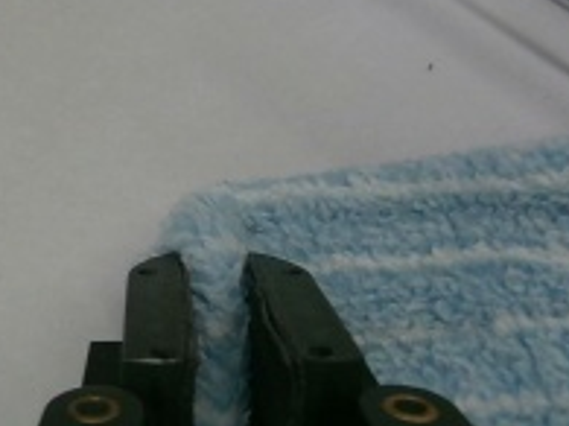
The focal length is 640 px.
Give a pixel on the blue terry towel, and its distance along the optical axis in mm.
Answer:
(535, 310), 115 mm

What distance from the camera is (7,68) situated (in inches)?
5.75

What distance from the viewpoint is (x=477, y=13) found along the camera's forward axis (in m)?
0.186

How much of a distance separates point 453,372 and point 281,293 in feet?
0.109

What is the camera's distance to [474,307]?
0.370ft

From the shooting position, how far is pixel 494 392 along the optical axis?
0.341ft

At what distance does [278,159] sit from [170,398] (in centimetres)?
8.3

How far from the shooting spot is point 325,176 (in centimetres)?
12.6

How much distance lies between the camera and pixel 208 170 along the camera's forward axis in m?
0.142

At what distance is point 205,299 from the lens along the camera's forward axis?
0.097 m

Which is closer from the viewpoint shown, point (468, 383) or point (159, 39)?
point (468, 383)

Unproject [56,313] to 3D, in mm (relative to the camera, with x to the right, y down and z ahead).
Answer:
(-44, 19, 116)

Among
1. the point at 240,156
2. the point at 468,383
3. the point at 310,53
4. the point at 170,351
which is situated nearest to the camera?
the point at 170,351

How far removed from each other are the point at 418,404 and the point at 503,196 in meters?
0.065

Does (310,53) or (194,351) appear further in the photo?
(310,53)

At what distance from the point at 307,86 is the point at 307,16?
2.5 centimetres

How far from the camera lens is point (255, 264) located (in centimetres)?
9.8

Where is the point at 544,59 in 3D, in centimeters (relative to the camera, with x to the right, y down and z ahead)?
(6.4, -3.8, 18.0)
